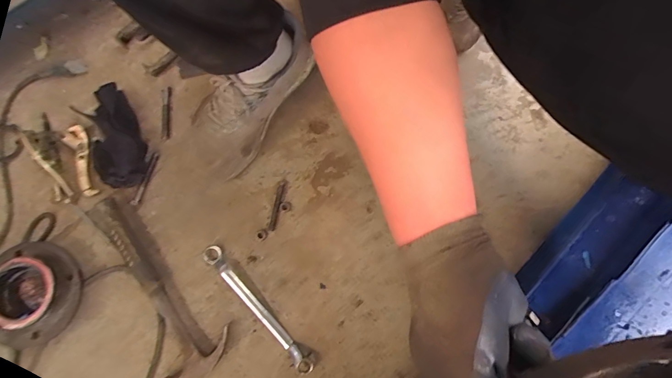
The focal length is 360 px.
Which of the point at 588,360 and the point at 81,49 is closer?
the point at 588,360

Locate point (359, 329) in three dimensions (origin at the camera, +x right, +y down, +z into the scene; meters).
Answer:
(0.038, 0.227, 0.588)

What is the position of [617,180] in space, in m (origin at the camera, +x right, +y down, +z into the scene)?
(0.336, -0.011, 0.433)

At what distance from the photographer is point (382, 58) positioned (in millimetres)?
257

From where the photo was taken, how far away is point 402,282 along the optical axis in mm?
600

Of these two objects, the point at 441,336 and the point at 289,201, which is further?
the point at 289,201

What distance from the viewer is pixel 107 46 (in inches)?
26.46

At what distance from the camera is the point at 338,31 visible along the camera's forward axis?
0.860 ft

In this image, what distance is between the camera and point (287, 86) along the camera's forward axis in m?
0.60

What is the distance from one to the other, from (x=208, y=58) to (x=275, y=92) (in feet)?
0.48

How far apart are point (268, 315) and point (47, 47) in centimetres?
65.9

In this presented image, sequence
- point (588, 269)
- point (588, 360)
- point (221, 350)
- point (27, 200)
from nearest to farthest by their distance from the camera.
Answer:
point (588, 360)
point (588, 269)
point (221, 350)
point (27, 200)

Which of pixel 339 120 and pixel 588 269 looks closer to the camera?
pixel 588 269

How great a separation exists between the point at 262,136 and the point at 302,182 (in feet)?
0.34

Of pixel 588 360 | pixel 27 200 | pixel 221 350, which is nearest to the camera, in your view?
pixel 588 360

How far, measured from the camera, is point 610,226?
40.9 cm

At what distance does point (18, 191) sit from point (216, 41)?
0.49 meters

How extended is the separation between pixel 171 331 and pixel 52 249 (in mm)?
235

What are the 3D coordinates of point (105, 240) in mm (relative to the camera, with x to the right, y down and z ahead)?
(-382, 85, 603)

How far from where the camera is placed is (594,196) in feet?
1.47

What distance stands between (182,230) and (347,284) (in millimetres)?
292

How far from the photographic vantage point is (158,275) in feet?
1.90

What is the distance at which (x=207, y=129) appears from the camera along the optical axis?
0.59 meters
